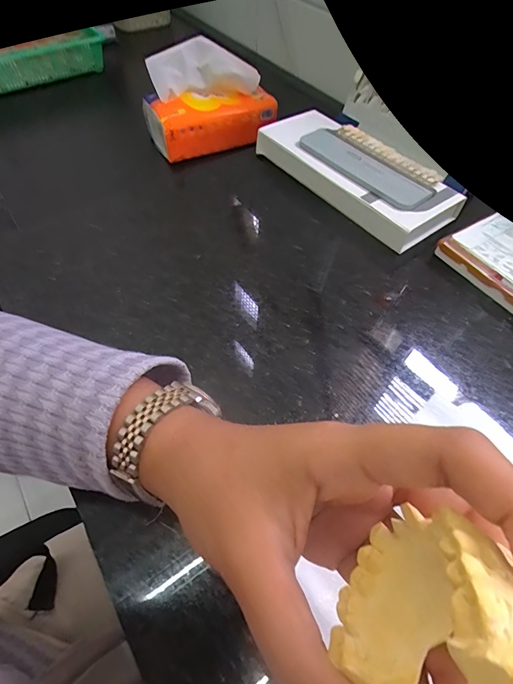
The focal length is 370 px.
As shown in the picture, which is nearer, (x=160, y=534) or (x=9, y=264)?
(x=160, y=534)

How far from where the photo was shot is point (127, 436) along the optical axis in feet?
0.531

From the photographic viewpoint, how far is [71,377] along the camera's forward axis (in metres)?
0.179

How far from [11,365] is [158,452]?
93mm

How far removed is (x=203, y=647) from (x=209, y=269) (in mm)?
257

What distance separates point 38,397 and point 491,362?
302 mm

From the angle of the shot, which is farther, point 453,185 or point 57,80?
point 57,80

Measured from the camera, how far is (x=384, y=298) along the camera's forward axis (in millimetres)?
312

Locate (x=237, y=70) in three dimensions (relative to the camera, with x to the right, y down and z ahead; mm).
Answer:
(-26, -366, 500)

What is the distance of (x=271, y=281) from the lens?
1.059 feet

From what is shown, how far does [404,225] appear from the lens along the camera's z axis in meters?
0.331

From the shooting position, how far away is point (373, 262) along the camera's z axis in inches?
13.31

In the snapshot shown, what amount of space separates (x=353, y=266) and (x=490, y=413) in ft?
0.526

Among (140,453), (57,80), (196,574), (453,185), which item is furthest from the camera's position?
(57,80)

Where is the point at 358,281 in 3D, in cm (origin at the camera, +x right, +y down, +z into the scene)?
(9.0, -5.3, 32.5)

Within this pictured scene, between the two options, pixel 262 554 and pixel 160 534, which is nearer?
pixel 262 554

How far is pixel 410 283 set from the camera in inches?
12.71

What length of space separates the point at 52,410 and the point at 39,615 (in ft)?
0.999

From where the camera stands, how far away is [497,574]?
8.4 centimetres

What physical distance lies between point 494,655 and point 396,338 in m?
0.239

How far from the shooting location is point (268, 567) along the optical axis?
11.2cm

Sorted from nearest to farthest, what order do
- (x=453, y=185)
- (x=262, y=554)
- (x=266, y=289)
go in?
1. (x=262, y=554)
2. (x=266, y=289)
3. (x=453, y=185)

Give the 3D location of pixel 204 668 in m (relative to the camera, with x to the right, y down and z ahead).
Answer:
(-0.025, 0.158, 0.180)
